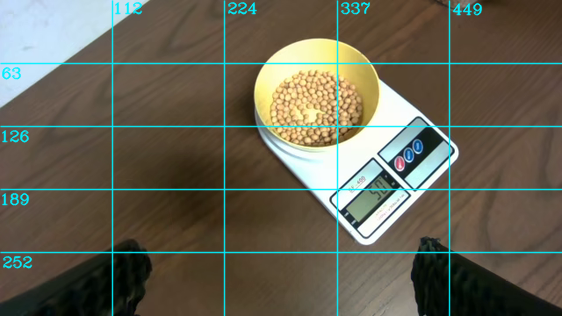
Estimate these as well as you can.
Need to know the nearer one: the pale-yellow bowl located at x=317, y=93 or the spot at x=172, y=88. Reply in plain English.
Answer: Should be the pale-yellow bowl located at x=317, y=93.
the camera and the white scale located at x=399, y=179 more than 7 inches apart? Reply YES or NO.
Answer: YES
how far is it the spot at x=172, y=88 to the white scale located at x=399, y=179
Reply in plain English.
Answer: That's roughly 12.3 inches.
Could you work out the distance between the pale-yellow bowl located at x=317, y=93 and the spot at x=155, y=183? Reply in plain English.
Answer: 8.6 inches or so.
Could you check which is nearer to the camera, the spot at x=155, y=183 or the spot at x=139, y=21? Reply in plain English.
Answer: The spot at x=155, y=183, I think.
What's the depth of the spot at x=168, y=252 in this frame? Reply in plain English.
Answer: 12.3 inches from the camera.
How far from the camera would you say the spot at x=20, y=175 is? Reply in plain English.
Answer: I'd estimate 14.3 inches.
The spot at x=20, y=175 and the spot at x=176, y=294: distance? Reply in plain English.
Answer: Around 10.5 inches, point to point.
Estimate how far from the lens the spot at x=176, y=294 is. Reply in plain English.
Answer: Somewhere near 11.6 inches.
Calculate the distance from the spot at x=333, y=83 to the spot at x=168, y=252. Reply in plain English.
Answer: ~10.2 inches
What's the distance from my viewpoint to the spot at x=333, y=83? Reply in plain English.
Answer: The camera is 12.3 inches from the spot at x=333, y=83.
